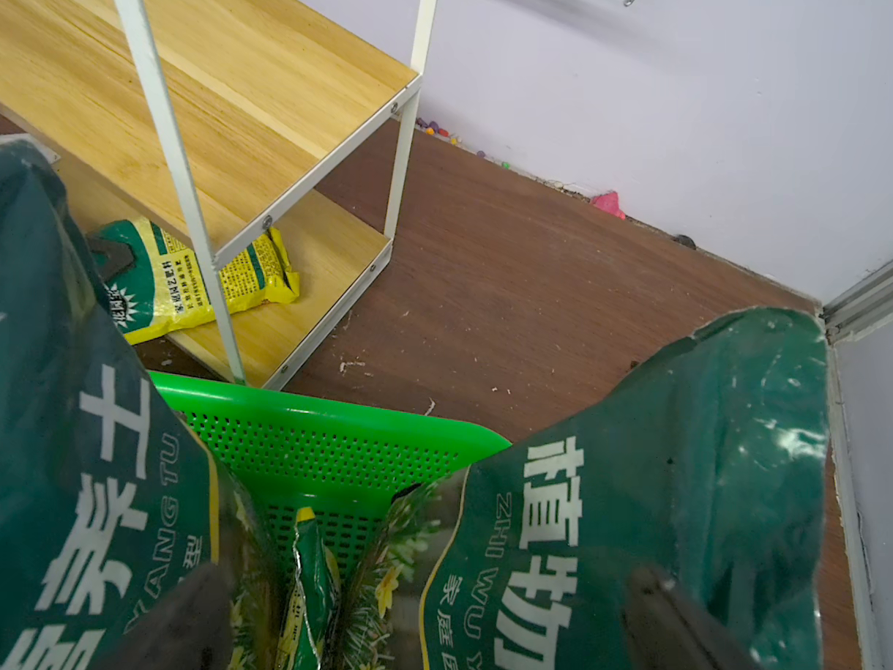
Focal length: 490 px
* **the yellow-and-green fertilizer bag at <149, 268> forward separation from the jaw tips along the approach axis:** 29.9 cm
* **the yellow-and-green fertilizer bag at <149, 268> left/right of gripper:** Left
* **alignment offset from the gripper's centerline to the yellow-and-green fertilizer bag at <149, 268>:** 21.9 cm to the left, 5.4 cm down
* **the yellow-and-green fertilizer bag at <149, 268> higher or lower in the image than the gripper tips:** Higher
